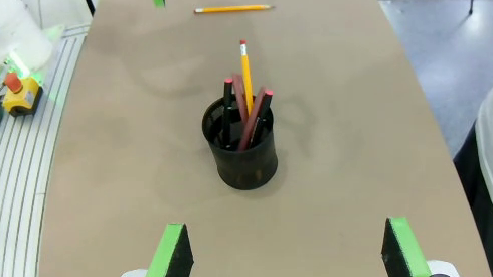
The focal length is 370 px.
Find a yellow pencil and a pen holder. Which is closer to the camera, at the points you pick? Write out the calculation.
Yellow pencil: at (253, 6), depth ~ 67.9 cm
Pen holder: at (248, 169), depth ~ 43.0 cm
Compare the depths: 43.0 < 67.9
Closer: pen holder
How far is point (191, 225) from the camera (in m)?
0.45
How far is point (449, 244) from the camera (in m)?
0.41
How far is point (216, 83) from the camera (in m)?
0.58
